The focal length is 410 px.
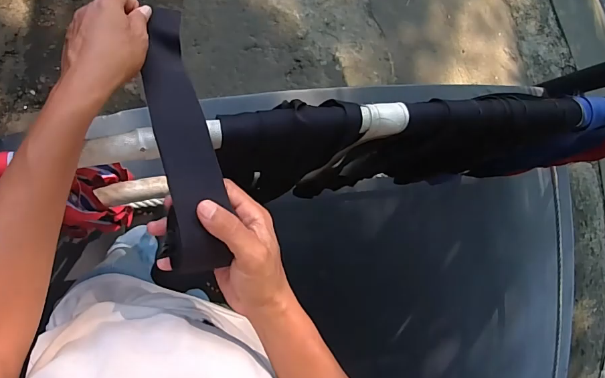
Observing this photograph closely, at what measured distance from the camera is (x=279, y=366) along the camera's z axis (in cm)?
36.1

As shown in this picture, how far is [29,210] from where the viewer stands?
252 millimetres

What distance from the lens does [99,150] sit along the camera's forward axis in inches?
13.17

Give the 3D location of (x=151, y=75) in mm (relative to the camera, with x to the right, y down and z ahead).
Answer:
(-138, -110, 359)

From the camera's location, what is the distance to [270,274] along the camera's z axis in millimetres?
336

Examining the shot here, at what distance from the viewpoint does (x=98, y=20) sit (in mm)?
303

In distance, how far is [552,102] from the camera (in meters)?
0.509

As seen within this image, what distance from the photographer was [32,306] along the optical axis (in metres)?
0.267

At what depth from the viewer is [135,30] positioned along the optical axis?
12.97 inches

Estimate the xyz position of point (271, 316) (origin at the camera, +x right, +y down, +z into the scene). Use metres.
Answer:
(-0.026, 0.114, 0.358)

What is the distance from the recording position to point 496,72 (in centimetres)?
323.8

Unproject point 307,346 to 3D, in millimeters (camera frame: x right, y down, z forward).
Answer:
(9, 141, 355)
